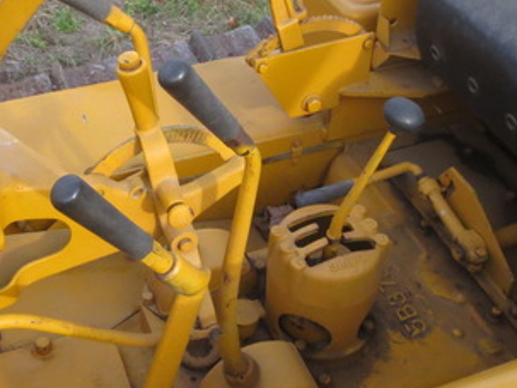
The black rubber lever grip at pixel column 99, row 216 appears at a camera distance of 101.7 cm.
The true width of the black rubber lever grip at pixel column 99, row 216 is 3.2 cm.
